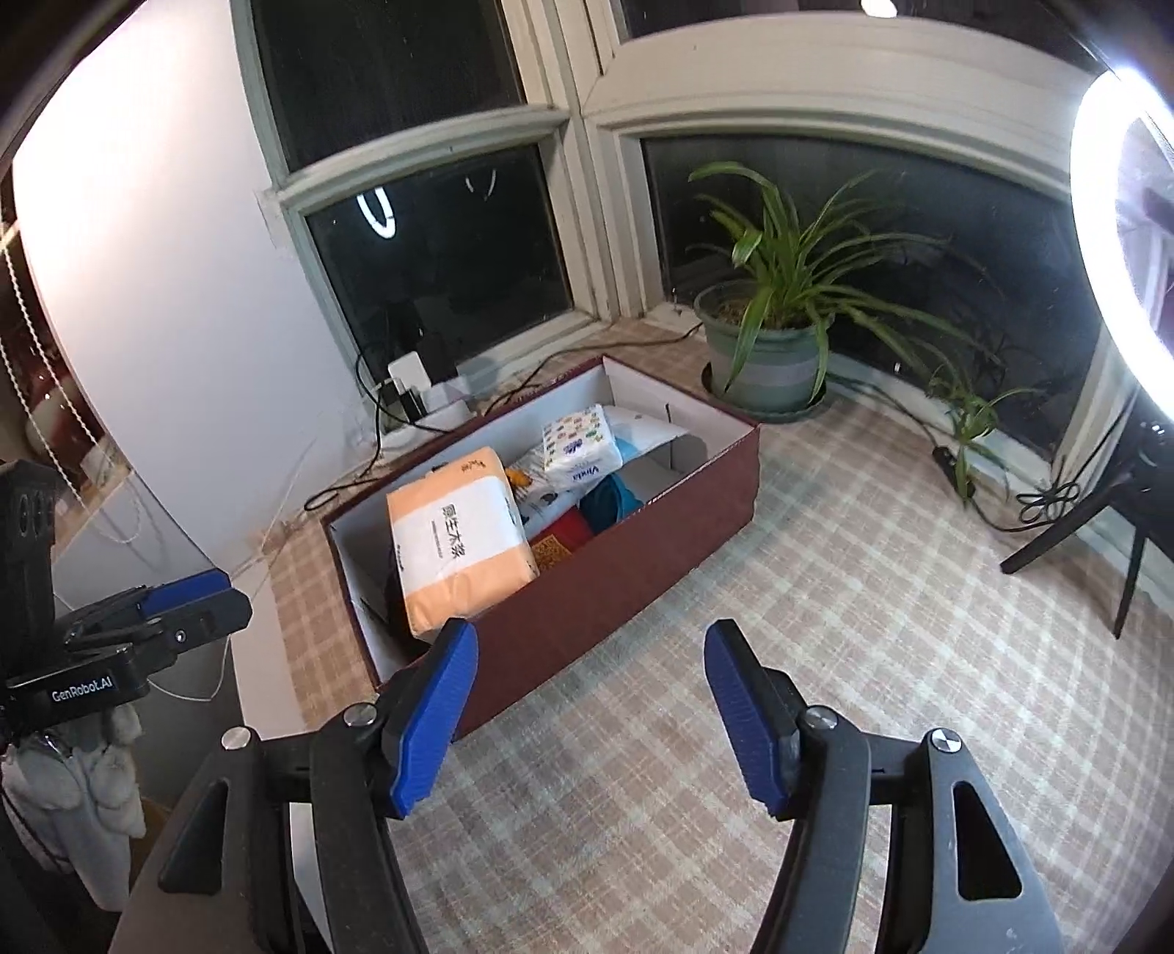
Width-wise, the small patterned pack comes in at 5 centimetres.
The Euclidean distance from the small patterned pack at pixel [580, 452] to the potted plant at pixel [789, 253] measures 29 centimetres.
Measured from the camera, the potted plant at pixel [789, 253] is 36 centimetres away.
